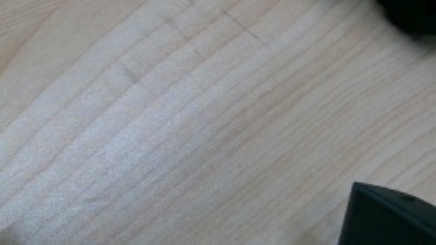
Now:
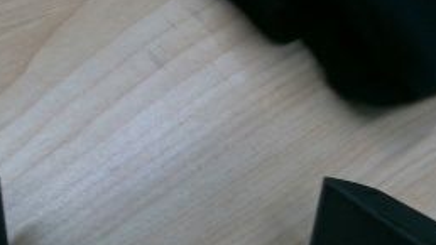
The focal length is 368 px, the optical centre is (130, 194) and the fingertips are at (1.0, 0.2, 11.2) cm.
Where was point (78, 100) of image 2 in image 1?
[49, 125]
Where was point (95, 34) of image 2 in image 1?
[63, 50]
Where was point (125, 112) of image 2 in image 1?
[101, 135]
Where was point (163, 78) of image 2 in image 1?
[138, 94]
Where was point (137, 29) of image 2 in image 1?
[108, 41]
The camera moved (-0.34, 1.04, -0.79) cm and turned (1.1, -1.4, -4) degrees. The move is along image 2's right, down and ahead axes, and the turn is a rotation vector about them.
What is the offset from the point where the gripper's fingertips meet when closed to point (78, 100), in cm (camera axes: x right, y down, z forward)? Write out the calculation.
In image 1: (49, 125)
Lens distortion: small
With the camera's turn undone = (49, 125) rotated by (-1.1, 1.4, 4) degrees = (63, 127)
Parallax in y = 127 - 100 = 27 px
Pixels from centre = 127 - 194 = -67 px
Depth = (focal length * move down - pixels from centre * move ahead) / parallax = (368 * 1.04 - (-67) * (-0.79)) / 27 = (382.72 - 52.93) / 27 = 329.79 / 27 = 12.2 cm
Right of the camera = (x - centre x) * depth / focal length = (78 - 130) * 12.2 / 368 = -1.7 cm
Down from the camera = (y - centre y) * depth / focal length = (100 - 194) * 12.2 / 368 = -3.1 cm
Offset = (right, down, depth) - fingertips = (-1.7, -3.1, 12.2) - (1.0, 0.2, 11.2) = (-2.7, -3.3, 1.0) cm
Between the fingers? no
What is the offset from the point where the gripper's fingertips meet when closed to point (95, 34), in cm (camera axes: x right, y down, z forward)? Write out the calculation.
In image 1: (63, 50)
Lens distortion: small
With the camera's turn undone = (63, 50) rotated by (-1.1, 1.4, 4) degrees = (83, 55)
Parallax in y = 55 - 34 = 21 px
Pixels from centre = 55 - 194 = -139 px
Depth = (focal length * move down - pixels from centre * move ahead) / parallax = (368 * 1.04 - (-139) * (-0.79)) / 21 = (382.72 - 109.81) / 21 = 272.91 / 21 = 13.0 cm
Right of the camera = (x - centre x) * depth / focal length = (95 - 130) * 13.0 / 368 = -1.2 cm
Down from the camera = (y - centre y) * depth / focal length = (34 - 194) * 13.0 / 368 = -5.7 cm
Offset = (right, down, depth) - fingertips = (-1.2, -5.7, 13.0) - (1.0, 0.2, 11.2) = (-2.2, -5.9, 1.8) cm
Between the fingers? no
